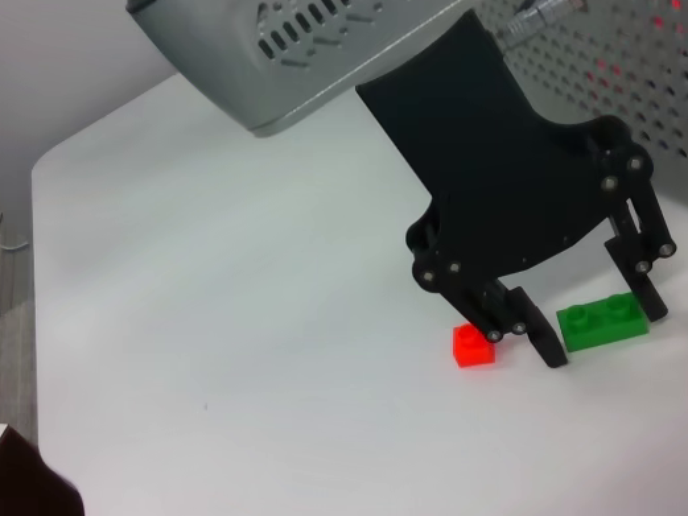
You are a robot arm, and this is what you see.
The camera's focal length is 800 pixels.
**Asked which side of the green block at (616, 318) the small red block at (472, 349) is on, which answer would be a lie, right or left?**
right

**From the camera's view, which side of the green block at (616, 318) should you push, right or left, to slide it toward the small red block at (472, 349)?**
right

